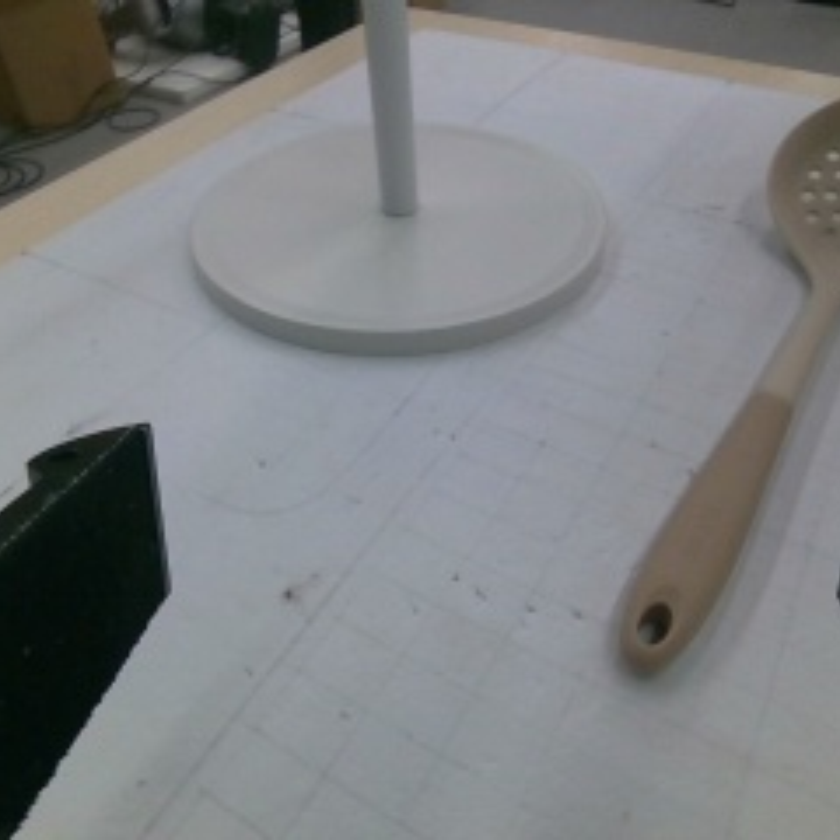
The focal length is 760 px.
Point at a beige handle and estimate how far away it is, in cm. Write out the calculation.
Position in the image: (677, 586)
Edges: (672, 512), (739, 549)
Apparent size = √((739 − 672)² + (549 − 512)²) = 77 px
True size ≈ 2.3 cm
Distance = focal length × true size ÷ apparent size = 760 × 2.3 ÷ 77 = 22.7 cm
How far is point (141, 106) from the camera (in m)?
2.182
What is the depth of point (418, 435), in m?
0.292
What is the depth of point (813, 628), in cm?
23.0
